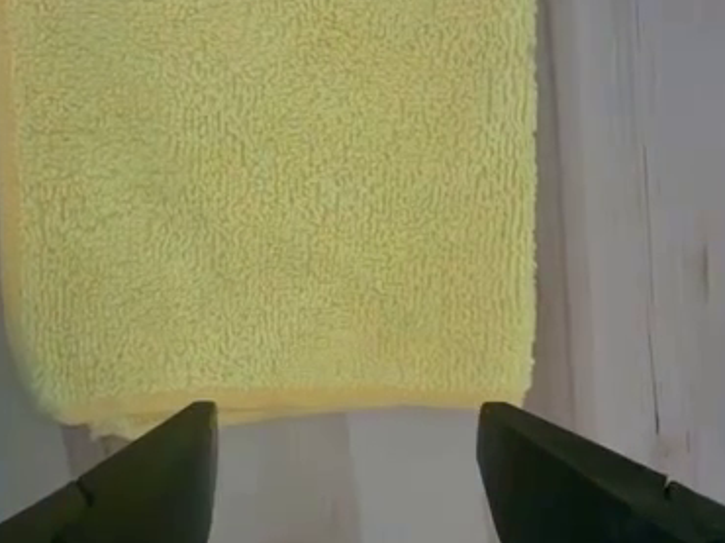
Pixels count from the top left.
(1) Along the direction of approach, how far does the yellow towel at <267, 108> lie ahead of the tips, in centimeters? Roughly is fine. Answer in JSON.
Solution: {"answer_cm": 10}
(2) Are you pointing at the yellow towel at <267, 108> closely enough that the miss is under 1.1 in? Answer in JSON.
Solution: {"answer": false}
